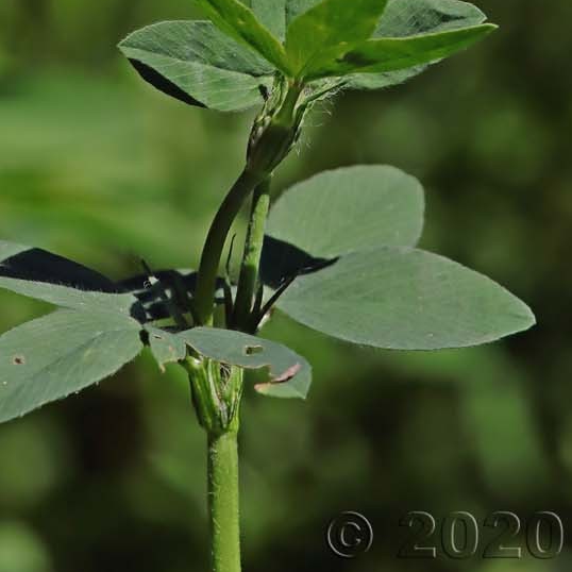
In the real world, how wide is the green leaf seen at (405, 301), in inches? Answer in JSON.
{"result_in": 0.3}
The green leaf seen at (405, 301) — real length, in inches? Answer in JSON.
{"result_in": 0.8}
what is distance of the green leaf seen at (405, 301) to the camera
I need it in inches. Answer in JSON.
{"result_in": 8.9}
